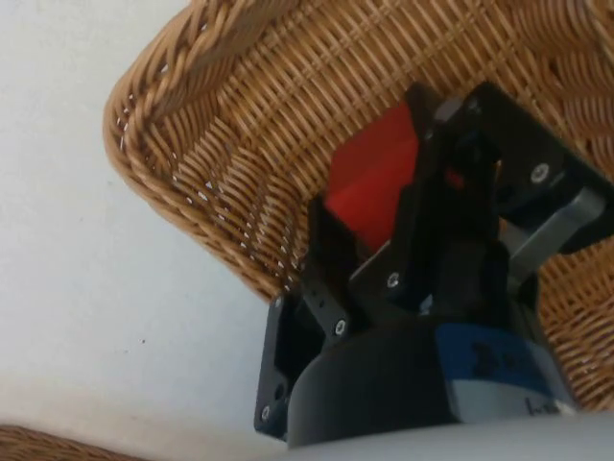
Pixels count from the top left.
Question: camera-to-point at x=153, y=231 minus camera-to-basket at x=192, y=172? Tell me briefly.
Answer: Around 0.083 m, I think.

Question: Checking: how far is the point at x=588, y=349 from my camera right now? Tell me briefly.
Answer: It's roughly 0.334 m from the lens.

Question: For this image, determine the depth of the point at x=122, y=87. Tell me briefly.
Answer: Around 0.220 m.

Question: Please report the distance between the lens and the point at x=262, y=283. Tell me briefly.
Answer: Roughly 0.273 m.

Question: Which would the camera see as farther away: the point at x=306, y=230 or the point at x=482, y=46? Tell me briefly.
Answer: The point at x=306, y=230 is further away.

